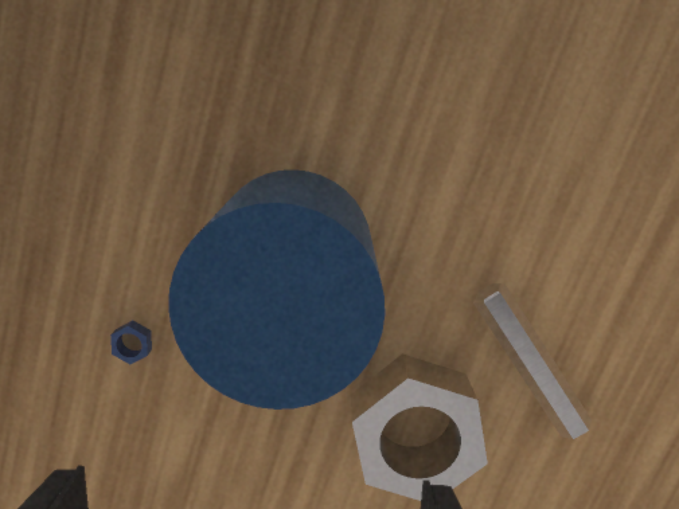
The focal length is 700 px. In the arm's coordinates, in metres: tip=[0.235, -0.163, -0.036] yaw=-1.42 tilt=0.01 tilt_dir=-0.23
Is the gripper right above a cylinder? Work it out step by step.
Cylinder: at (280, 293)
Going straight down, the gripper lands at: (278, 372)
Gap right in the picture: about 0.000 m
Gap up in the picture: about 0.016 m
Picture right, in the arm's axes = (cos(yaw), sin(yaw)) = (cos(-1.42), sin(-1.42)) = (0.150, -0.989)
Picture up, in the arm's axes = (-sin(yaw), cos(yaw)) = (0.989, 0.150)
Move = gap right * picture right + gap up * picture up = 0.000 * (0.150, -0.989) + 0.016 * (0.989, 0.150) = (0.016, 0.002) m
Goal = tip + move = (0.235, -0.163) + (0.016, 0.002) = (0.251, -0.161) m
Distance to move = sqrt(0.016^2 + 0.002^2) = 0.016 m
Lined up (within 0.02 m)? 0.016 < 0.02, so yes
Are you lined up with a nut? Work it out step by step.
Nut: at (123, 349)
Going straight down, the gripper lands at: (278, 372)
Gap right in the picture: about -0.046 m
Gap up in the picture: about -0.016 m (as if seen from straight overhead; perspective puts the point's pixel above the landing spot)
Picture right, in the arm's axes = (cos(yaw), sin(yaw)) = (cos(-1.42), sin(-1.42)) = (0.150, -0.989)
Picture up, in the arm's axes = (-sin(yaw), cos(yaw)) = (0.989, 0.150)
Move = gap right * picture right + gap up * picture up = -0.046 * (0.150, -0.989) + (-0.016) * (0.989, 0.150) = (-0.023, 0.043) m
Goal = tip + move = (0.235, -0.163) + (-0.023, 0.043) = (0.212, -0.120) m
Distance to move = sqrt((-0.023)^2 + 0.043^2) = 0.049 m
Lined up (within 0.02 m)? 0.049 >= 0.02, so no
